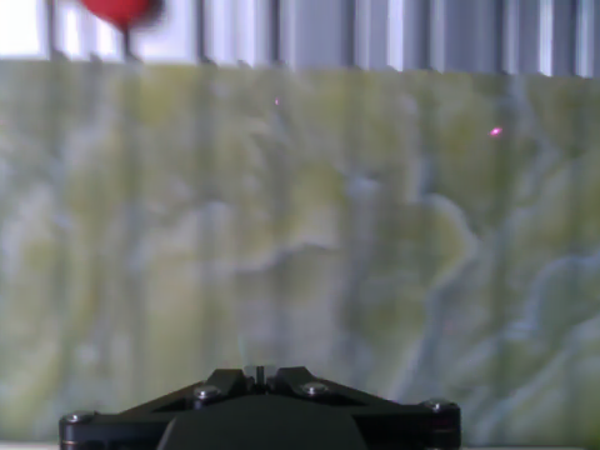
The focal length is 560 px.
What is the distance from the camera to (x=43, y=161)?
0.301 metres

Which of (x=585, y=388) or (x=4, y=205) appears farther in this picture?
(x=585, y=388)

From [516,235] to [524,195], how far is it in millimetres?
22

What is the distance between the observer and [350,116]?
0.306 m

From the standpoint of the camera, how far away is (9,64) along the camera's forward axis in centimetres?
29.6

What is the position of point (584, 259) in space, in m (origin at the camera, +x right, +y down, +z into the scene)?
(0.154, 0.019, 0.317)

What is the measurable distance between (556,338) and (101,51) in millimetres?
292

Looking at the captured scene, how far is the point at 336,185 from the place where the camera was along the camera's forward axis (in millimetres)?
309

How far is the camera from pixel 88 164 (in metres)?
0.302

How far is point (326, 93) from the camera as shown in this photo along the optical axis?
0.305m

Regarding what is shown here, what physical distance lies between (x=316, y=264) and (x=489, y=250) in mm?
94

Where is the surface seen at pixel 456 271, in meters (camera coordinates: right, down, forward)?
(0.086, 0.026, 0.315)

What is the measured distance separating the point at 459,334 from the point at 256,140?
0.154 metres

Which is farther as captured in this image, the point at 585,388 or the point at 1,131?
the point at 585,388

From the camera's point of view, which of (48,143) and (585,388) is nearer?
(48,143)

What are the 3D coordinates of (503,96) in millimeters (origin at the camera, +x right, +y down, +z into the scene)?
(109, -69, 309)

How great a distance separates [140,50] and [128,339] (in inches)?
6.21

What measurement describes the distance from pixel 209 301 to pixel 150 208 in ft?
0.200

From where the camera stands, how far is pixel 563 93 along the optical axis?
311mm

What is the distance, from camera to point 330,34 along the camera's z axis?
0.995 ft

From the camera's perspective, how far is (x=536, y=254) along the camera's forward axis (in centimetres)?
31.6
